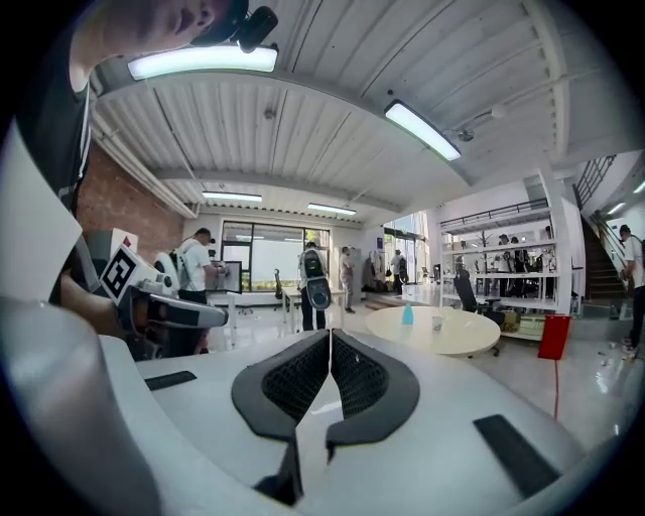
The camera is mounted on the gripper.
The spot at pixel (267, 323) sits 301 cm from the camera.
In camera coordinates, the spot at pixel (371, 252) has a depth of 562 cm.
The distance from the camera to the spot at pixel (262, 202) minus the distance to the spot at pixel (461, 172) comes out to 179 cm.
The spot at pixel (409, 149) appears at a camera distance of 182 cm.
The camera sees the spot at pixel (249, 340) at a depth of 222 cm.
In this image, the depth of the spot at pixel (294, 252) is roughly 497 cm.
